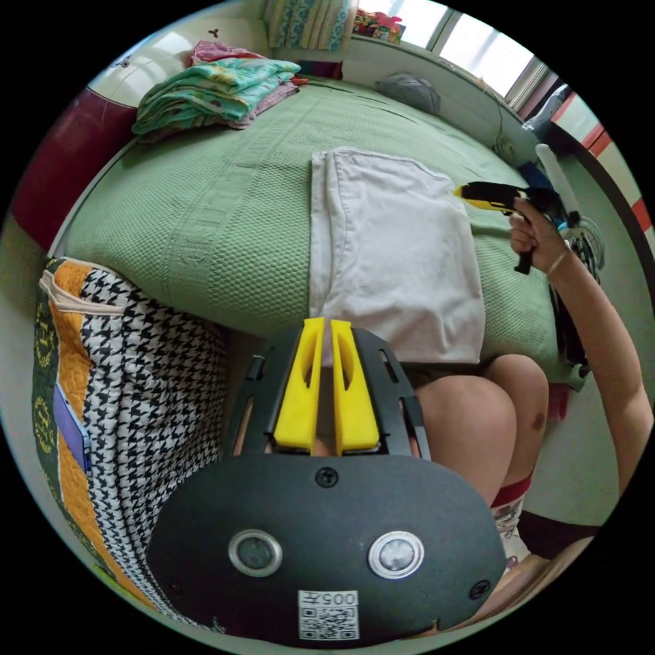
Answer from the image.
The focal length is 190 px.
[request] How much distance separates the camera from the point at (262, 223)? Use a full sentence.
[reply] The point at (262, 223) has a depth from the camera of 223 millimetres.
[request] For this image, is the camera closer to the point at (278, 166) or not, when compared with the point at (222, 357)? True or false?
[reply] true
[request] Compare the point at (166, 387) with the point at (222, 309): which one is closer to the camera? Use a full sentence.
[reply] The point at (166, 387) and the point at (222, 309) differ in depth, and the closer of them is the point at (222, 309).
[request] How far into the scene is the point at (313, 166), counting from the camera? Use a full sentence.
[reply] The point at (313, 166) appears at a camera distance of 247 millimetres.
